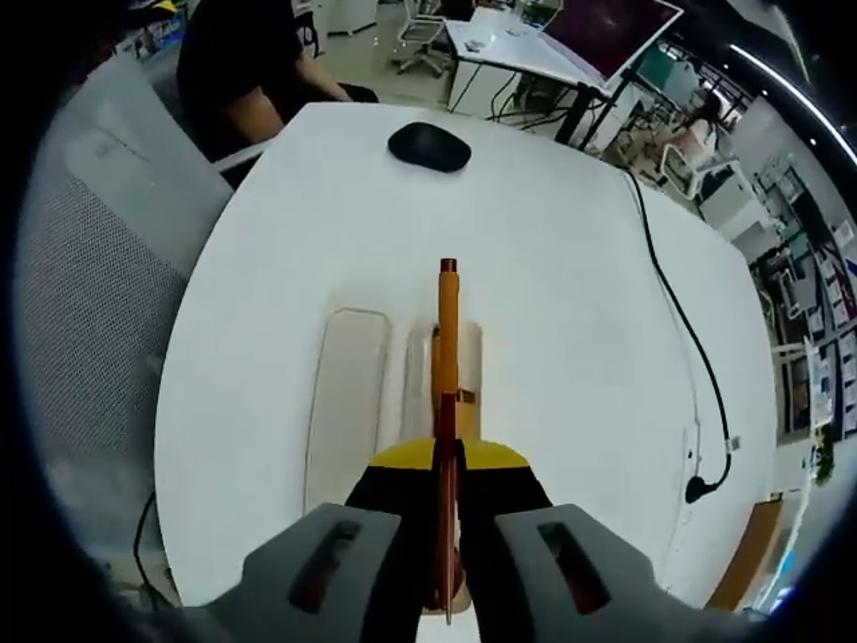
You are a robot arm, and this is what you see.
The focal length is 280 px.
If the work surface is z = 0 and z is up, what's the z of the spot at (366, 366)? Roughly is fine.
approximately 0 cm

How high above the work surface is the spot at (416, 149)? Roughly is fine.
approximately 2 cm

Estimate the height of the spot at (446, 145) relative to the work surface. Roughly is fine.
approximately 2 cm

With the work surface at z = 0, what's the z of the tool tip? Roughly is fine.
approximately 8 cm

